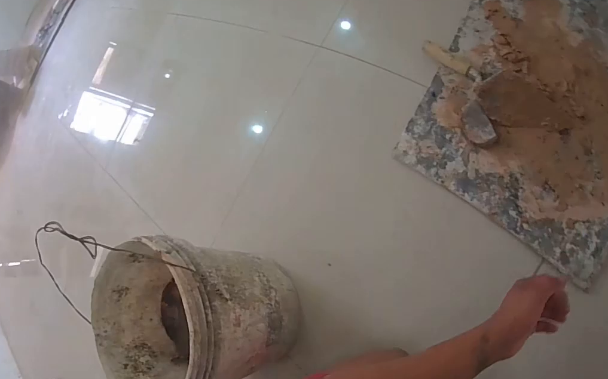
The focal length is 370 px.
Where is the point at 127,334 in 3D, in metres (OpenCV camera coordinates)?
(-0.340, 0.275, 0.613)

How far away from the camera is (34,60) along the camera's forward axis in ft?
6.147

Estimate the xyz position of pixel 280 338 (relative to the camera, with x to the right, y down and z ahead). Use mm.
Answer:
(-39, 274, 644)

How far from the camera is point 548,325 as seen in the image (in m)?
0.398

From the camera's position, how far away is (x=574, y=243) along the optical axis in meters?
0.480

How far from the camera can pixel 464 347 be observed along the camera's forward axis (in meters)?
0.351

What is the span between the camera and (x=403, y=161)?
0.660 m

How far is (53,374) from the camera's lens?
1235 mm

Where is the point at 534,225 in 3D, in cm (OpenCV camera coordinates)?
(38.6, 3.9, 52.5)

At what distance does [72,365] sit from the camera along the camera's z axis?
120.9 centimetres

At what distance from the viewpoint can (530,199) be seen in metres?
0.534

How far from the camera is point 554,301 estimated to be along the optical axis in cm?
38.5
